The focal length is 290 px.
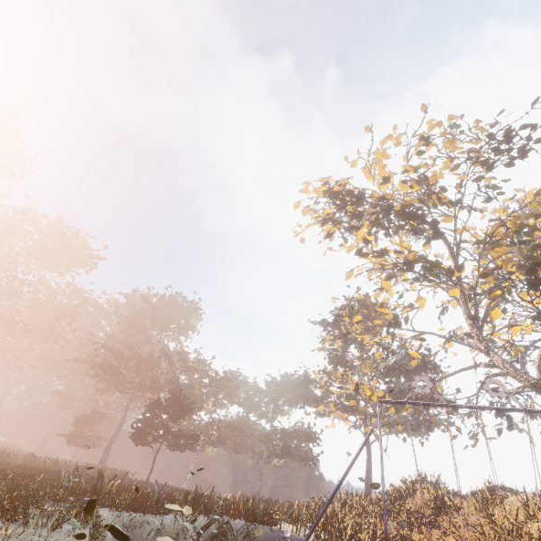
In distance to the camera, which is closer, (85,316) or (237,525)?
(237,525)

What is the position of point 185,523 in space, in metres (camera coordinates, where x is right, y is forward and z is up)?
(-1.68, 5.71, -5.05)

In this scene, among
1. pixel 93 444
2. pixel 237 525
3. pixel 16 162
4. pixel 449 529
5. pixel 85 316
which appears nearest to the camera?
pixel 237 525

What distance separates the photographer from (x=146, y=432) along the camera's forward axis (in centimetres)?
2843

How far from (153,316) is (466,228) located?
144ft

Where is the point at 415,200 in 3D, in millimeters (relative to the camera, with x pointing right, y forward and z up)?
(9951, 20114, 4762)

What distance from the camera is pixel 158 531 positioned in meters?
9.98

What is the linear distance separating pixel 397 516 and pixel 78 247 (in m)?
61.6

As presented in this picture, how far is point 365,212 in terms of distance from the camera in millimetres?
24074

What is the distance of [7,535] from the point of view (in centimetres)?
520

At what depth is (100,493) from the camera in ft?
36.5

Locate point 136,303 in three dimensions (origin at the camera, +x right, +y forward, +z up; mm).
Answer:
(-30570, 66985, -7743)

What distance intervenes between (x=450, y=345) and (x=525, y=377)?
9.95 metres

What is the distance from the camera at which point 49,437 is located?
53.4m

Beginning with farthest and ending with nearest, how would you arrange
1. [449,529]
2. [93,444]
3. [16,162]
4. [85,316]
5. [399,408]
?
[85,316] → [16,162] → [93,444] → [399,408] → [449,529]

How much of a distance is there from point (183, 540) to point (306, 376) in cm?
3538

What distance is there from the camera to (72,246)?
2034 inches

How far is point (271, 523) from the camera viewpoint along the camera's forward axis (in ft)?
47.0

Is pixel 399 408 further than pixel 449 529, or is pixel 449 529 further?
pixel 399 408

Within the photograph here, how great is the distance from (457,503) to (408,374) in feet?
77.9

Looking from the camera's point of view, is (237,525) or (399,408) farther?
(399,408)

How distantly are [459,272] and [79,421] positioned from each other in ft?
174

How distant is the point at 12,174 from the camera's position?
49.5 m
